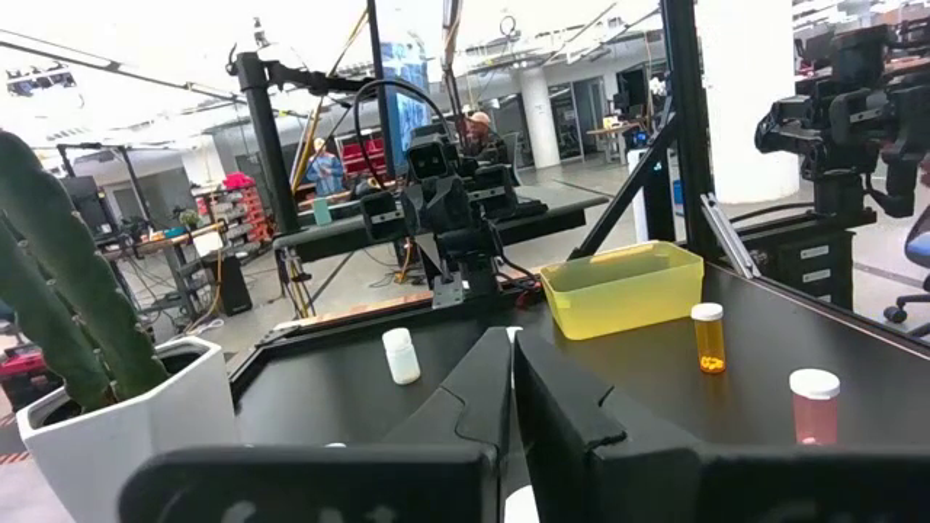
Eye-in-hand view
Projected onto the approach axis, the distance from the fingertips to the white cap at pixel (811, 382) comes to sixteen centimetres.
To aim the arm at the white translucent medicine bottle at pixel (395, 355), jog it eight centimetres to the left and eighteen centimetres down.
Compared with the fingertips, the white cap at pixel (811, 382) sits off to the side by twenty-one centimetres to the right.
The forward offset of the white translucent medicine bottle at pixel (395, 355) from the gripper's fingertips along the approach axis is twenty-nine centimetres.
